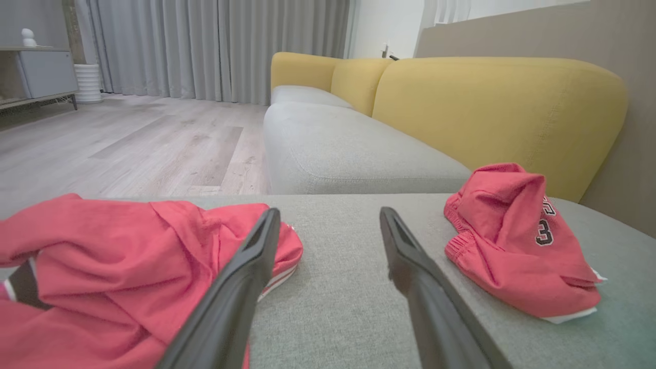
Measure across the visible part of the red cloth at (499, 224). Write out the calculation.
Actual span ≈ 16.9 cm
Opposite edges: (472, 174), (550, 316)
Span in pixels = √((550 − 472)² + (316 − 174)²) = 162 px
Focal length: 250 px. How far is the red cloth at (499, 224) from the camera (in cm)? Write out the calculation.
Depth = focal length × actual span / span in pixels = 250 × 16.9 / 162 = 26.1 cm
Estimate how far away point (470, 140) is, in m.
0.825
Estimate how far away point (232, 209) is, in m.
0.241
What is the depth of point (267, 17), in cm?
294.3
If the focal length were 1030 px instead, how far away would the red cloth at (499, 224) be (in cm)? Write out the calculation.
Depth = focal length × actual span / span in pixels = 1030 × 16.9 / 162 = 107.5 cm
